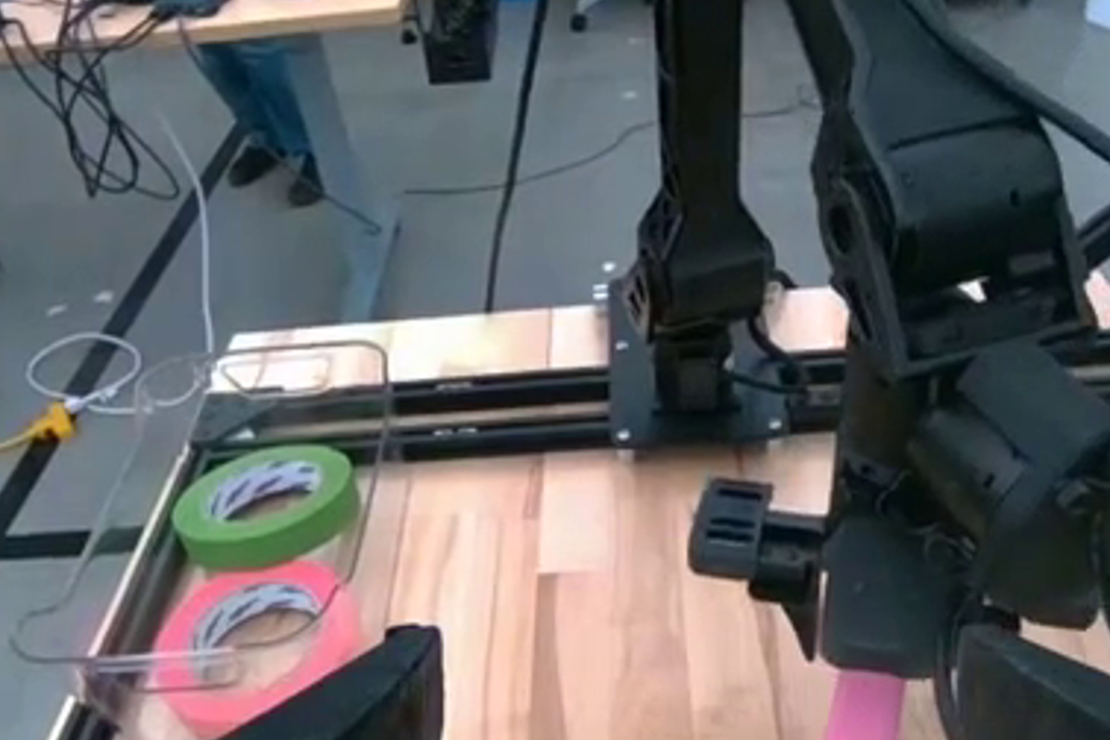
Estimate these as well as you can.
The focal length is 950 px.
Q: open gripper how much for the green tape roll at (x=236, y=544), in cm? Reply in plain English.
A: The width of the green tape roll at (x=236, y=544) is 11 centimeters.
